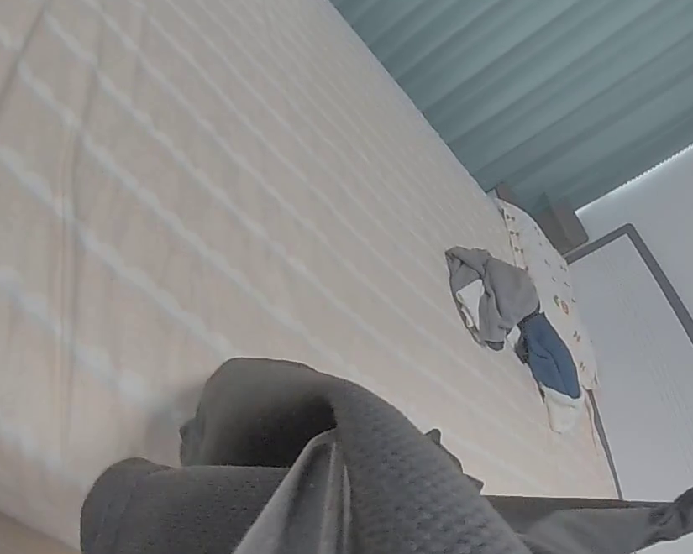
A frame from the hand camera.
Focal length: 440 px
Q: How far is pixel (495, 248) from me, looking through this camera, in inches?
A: 52.0 inches
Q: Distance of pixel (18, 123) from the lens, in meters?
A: 0.281 meters
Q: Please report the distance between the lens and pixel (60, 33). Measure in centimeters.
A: 34.2 centimeters
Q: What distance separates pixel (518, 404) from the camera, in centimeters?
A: 87.1 centimeters
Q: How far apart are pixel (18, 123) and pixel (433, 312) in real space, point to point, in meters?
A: 0.641 meters
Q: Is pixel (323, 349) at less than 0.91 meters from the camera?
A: Yep
